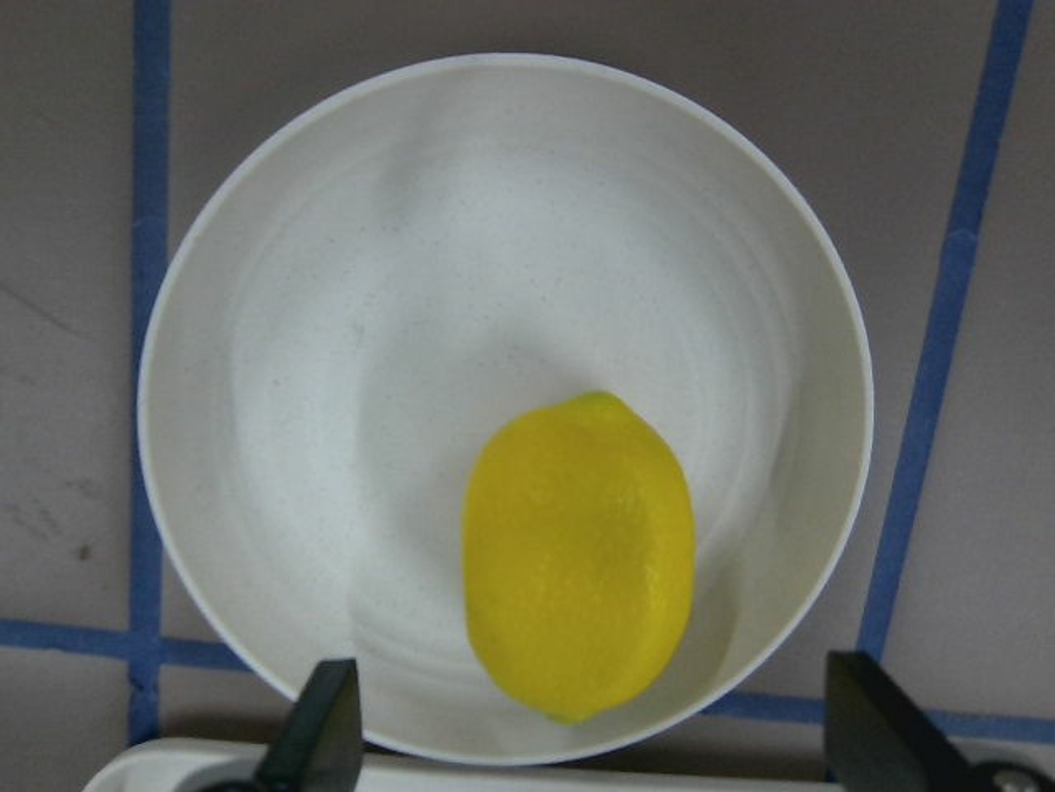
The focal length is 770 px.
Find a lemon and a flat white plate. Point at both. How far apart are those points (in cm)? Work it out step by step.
Lemon: at (576, 553), depth ≈ 18.1 cm
Flat white plate: at (330, 329), depth ≈ 22.0 cm
Difference across the image ≈ 8.8 cm
Depth difference = 22.0 - 18.1 = 3.9 cm
Distance = sqrt(difference across the image^2 + depth difference^2) = sqrt(8.8^2 + 3.9^2) = 9.6 cm
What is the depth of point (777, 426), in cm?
22.6
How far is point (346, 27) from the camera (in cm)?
20.5
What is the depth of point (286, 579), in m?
0.23
